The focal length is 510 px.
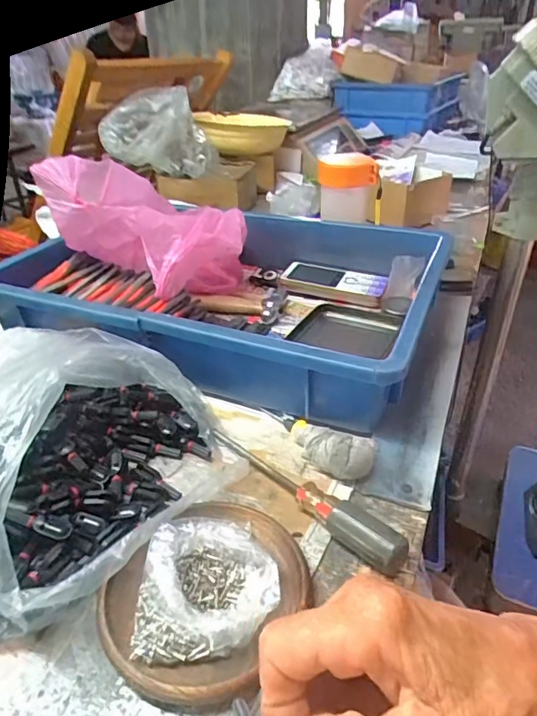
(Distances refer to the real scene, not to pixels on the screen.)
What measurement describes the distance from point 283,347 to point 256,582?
16.4 centimetres

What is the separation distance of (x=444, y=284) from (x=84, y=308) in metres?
0.41

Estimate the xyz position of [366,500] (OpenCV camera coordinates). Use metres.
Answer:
(0.068, 0.099, 0.359)

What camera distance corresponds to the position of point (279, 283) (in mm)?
599

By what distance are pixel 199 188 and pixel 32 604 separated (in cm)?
70.3

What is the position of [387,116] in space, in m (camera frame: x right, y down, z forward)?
(0.322, -0.655, 1.394)

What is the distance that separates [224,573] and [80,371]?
0.17 meters

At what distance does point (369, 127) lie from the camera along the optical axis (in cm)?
141.0

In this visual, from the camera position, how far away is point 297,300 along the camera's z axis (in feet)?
1.97

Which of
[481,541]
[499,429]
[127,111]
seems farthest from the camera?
[499,429]

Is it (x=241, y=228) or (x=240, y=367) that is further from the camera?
(x=241, y=228)

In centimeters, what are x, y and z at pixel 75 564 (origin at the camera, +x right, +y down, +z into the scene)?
(-11.5, 12.4, 30.7)

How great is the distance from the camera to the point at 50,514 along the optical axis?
1.045 feet

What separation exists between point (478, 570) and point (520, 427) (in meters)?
0.58

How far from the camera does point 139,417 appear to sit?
393 mm

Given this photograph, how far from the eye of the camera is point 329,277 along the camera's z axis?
2.042 ft

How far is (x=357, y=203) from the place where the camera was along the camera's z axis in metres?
0.68

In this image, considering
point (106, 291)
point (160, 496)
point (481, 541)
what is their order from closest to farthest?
point (160, 496), point (106, 291), point (481, 541)

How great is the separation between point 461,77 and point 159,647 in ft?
5.68

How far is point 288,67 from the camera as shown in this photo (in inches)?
57.30

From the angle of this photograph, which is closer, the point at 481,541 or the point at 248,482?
the point at 248,482

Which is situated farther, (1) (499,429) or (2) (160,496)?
(1) (499,429)

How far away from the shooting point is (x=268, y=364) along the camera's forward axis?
393 mm
